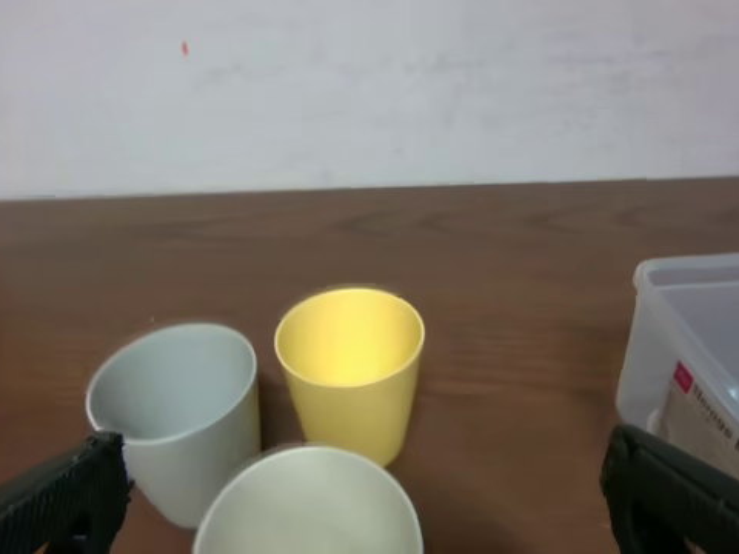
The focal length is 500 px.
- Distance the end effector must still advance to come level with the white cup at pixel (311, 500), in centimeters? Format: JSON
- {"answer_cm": 7.6}
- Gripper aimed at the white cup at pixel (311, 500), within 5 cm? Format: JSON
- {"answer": false}
